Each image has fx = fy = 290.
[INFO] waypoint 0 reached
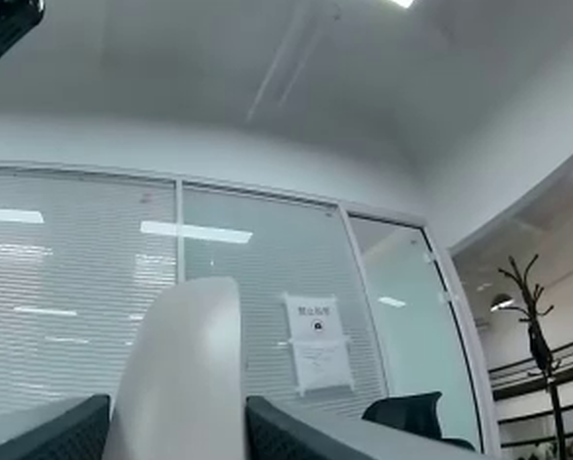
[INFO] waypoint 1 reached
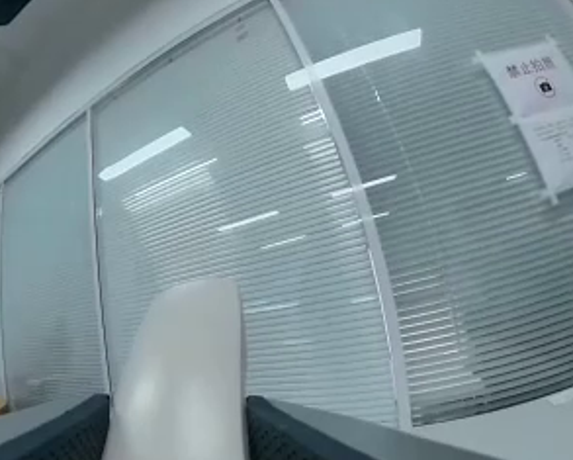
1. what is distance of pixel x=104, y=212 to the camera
115 cm
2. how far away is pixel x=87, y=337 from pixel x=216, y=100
116 cm
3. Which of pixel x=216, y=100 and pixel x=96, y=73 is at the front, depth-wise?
Pixel x=216, y=100
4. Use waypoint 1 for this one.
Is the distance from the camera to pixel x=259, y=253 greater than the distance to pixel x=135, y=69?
No
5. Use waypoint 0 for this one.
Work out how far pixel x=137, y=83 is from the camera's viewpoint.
185 cm
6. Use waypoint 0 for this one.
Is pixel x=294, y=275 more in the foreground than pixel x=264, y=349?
No
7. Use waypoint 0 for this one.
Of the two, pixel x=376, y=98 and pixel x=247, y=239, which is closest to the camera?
Pixel x=247, y=239
